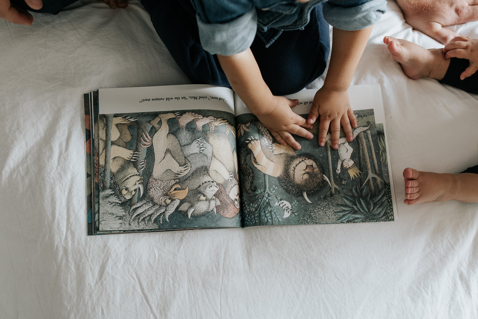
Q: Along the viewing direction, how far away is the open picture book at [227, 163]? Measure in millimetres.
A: About 628 mm.
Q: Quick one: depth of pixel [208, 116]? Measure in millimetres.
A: About 638 mm.
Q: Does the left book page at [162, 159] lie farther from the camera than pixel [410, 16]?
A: No.
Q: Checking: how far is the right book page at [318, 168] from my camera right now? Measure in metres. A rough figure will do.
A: About 0.64 m.
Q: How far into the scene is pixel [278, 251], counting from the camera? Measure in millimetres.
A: About 626 mm.
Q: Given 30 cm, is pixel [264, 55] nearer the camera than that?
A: No.
